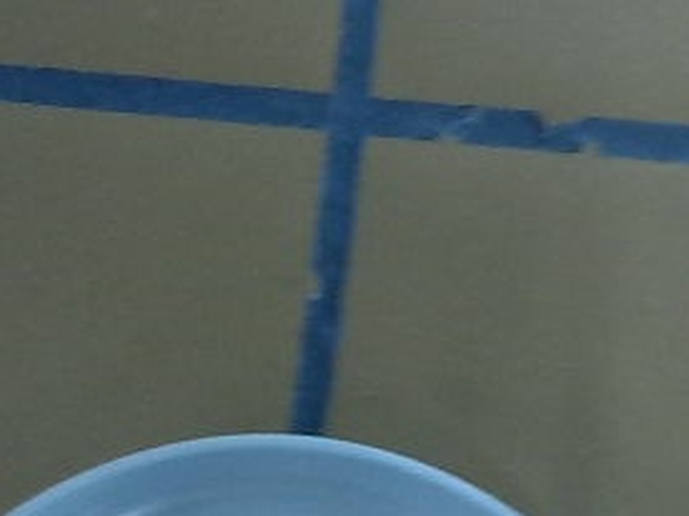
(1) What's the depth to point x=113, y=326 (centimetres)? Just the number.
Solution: 29.3
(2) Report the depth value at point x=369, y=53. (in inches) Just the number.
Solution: 11.7
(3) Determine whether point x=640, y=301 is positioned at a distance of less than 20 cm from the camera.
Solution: nope
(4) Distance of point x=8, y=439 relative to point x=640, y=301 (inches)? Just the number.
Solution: 6.3
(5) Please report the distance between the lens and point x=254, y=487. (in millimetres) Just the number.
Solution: 270
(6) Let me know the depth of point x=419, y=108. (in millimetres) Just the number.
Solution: 294
